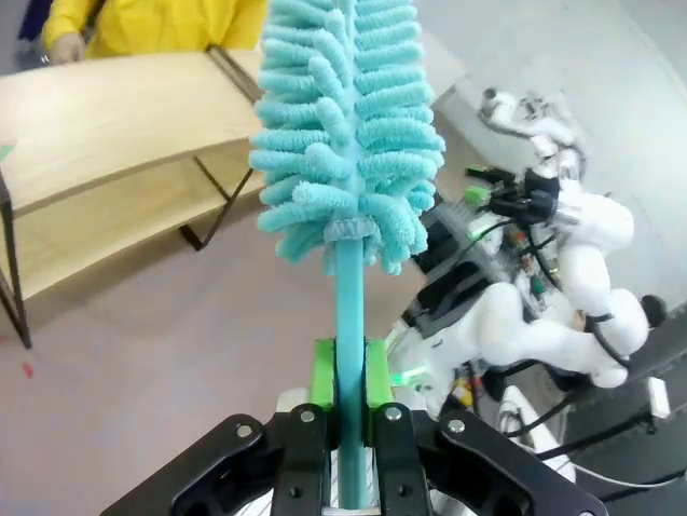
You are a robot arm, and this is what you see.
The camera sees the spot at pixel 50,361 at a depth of 18.6 inches.
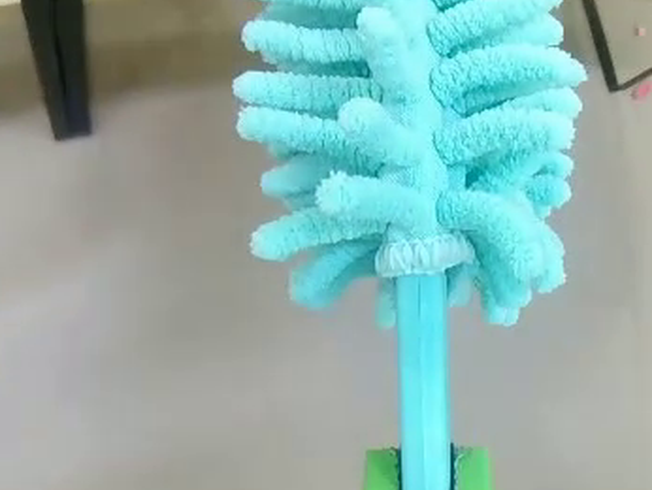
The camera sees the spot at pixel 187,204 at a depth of 15.7 inches.
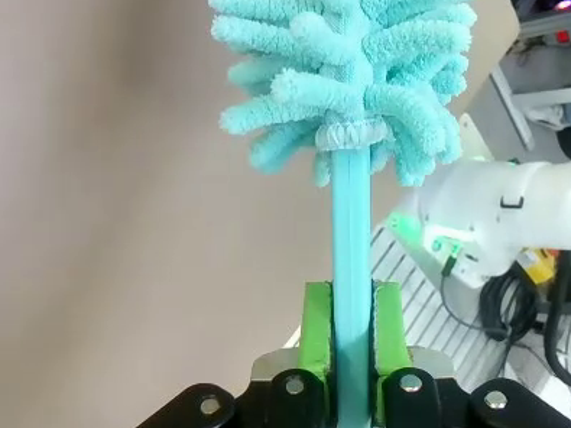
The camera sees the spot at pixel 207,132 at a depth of 16.8 inches.
